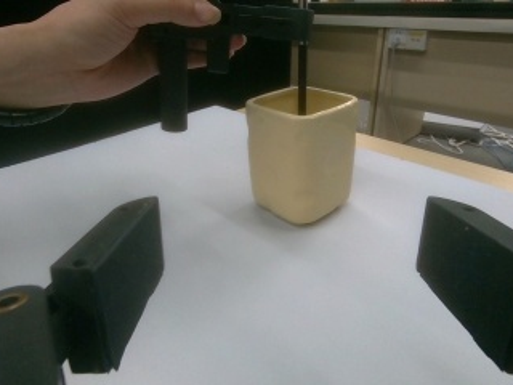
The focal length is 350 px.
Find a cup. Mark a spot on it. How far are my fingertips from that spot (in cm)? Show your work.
Where the fingertips would meet: pixel (285, 212), depth ≈ 11.2 cm
Cup: pixel (302, 145), depth ≈ 28.8 cm
Ahead = object depth − fingertip depth = 28.8 − 11.2 = 17.6 cm
Right of the fingertips ≈ 2.8 cm
Down from the fingertips ≈ -4.5 cm
Distance = √(ahead² + right² + down²) = √(17.6² + 2.8² + (-4.5)²) = 18.4 cm
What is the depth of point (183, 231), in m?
0.339
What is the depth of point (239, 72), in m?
1.175
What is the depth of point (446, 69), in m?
1.454
